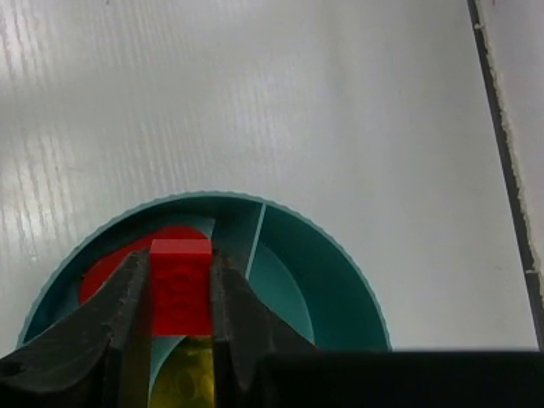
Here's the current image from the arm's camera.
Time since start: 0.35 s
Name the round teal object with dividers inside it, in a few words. A divided dish
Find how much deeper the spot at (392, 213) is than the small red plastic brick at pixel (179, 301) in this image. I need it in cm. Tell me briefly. 20.4cm behind.
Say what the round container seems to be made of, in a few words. Plastic
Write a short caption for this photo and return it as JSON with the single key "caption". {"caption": "A black gripper holds a red block over a round teal divided dish on a pale surface."}
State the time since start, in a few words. 0.35 s
